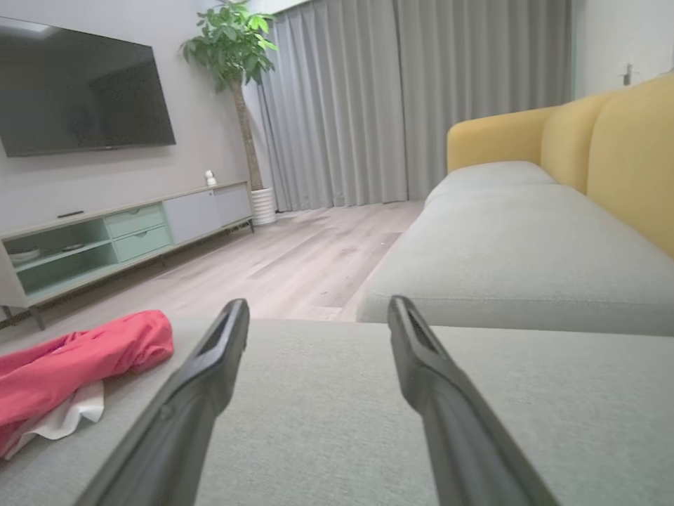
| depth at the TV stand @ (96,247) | 1.9 metres |
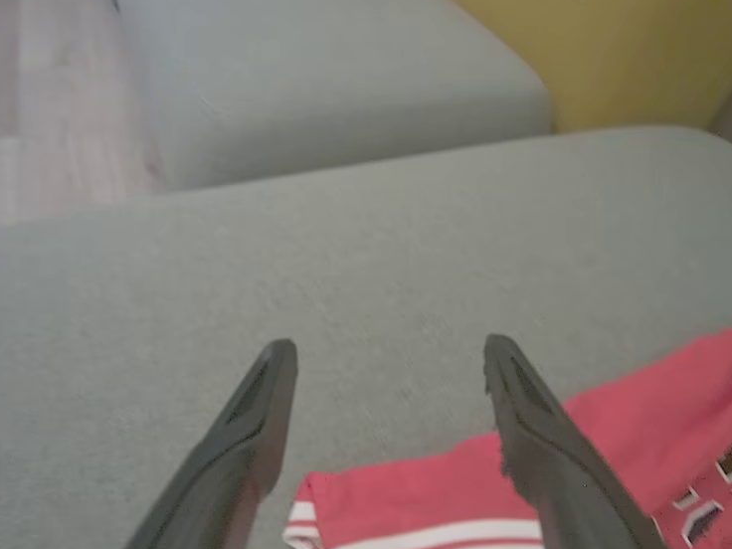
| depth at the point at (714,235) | 0.5 metres |
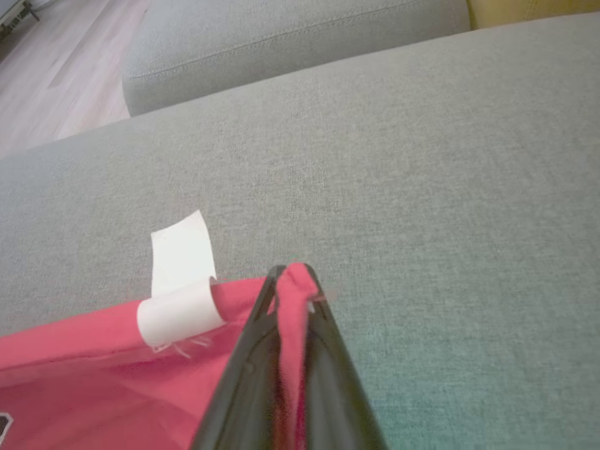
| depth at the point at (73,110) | 1.3 metres |
